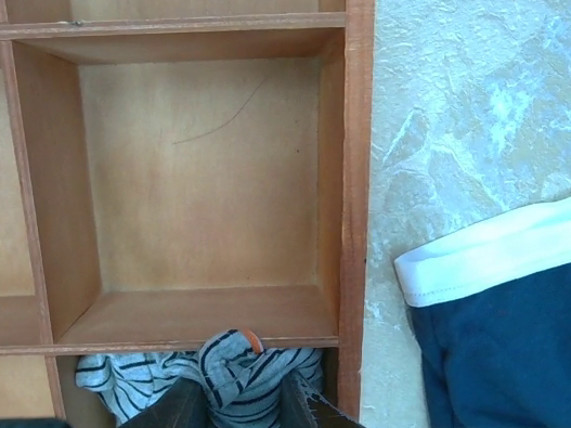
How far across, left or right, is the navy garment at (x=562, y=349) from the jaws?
right: 124 millimeters
